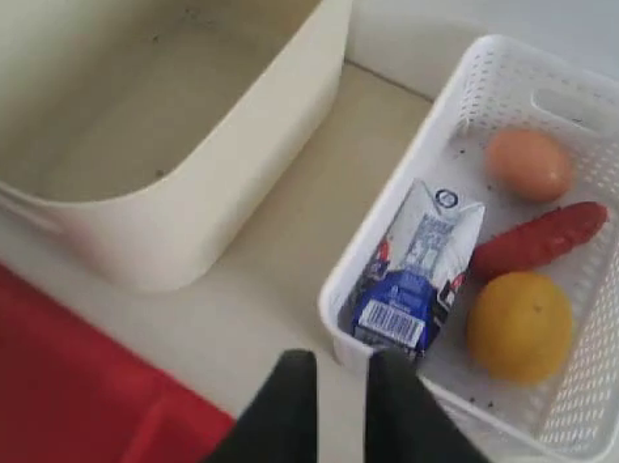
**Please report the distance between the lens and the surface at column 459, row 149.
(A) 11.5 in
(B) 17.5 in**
B

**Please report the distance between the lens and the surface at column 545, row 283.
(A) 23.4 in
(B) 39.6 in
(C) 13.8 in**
C

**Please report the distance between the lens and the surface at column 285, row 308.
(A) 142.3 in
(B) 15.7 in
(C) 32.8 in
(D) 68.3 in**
B

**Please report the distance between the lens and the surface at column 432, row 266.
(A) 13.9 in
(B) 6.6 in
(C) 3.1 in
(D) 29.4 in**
A

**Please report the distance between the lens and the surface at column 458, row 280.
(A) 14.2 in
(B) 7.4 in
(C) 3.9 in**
A

